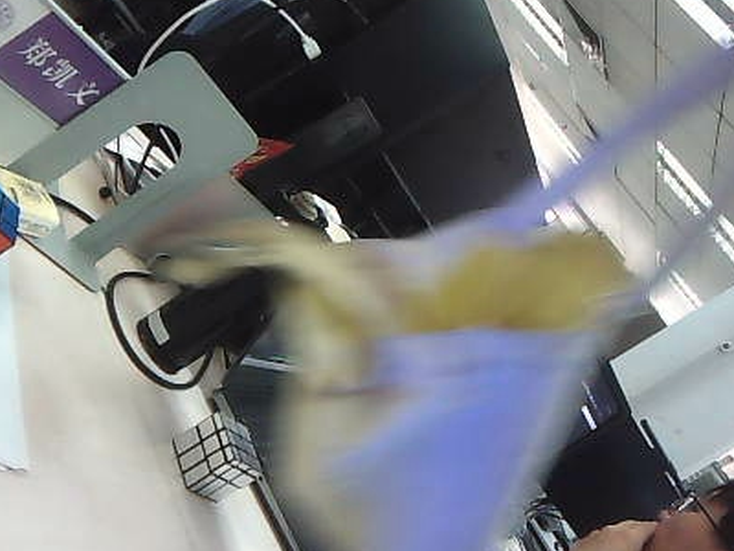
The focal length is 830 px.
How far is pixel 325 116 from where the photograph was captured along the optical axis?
1.152 metres

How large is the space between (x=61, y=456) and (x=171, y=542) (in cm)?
14.0

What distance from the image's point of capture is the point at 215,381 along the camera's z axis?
1.063m

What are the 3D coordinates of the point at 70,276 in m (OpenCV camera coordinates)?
(-0.305, 0.001, 0.853)

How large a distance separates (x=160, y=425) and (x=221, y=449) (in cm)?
7.0

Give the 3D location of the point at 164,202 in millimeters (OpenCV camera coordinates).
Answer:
(-224, -80, 910)

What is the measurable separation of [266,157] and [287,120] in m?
0.060

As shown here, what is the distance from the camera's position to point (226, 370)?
1043 millimetres

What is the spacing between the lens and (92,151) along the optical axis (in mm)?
847

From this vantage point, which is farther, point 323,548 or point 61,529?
point 323,548

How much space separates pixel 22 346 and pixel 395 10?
0.685m

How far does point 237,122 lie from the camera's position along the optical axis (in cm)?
88.0

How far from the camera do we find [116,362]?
840mm

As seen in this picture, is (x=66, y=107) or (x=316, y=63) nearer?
(x=66, y=107)

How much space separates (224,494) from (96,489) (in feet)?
0.701

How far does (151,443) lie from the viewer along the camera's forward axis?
31.75 inches

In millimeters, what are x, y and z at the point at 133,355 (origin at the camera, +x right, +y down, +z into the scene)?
(-245, 83, 872)

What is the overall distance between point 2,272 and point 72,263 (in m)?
0.137

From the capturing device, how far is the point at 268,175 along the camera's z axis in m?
1.146

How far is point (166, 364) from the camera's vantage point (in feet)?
3.076
